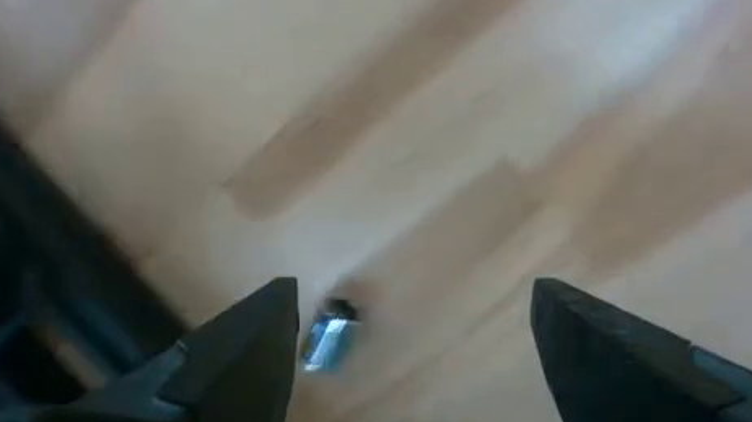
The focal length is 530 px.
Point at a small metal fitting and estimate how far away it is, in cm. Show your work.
Pixel: (329, 339)
Edges: (312, 329), (351, 346)
Apparent size = √((351 − 312)² + (346 − 329)²) = 43 px
True size ≈ 1.3 cm
Distance from the camera = focal length × true size ÷ apparent size = 530 × 1.3 ÷ 43 = 16.0 cm
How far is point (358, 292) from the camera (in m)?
0.157
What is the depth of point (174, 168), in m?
0.162
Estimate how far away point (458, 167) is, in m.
0.139
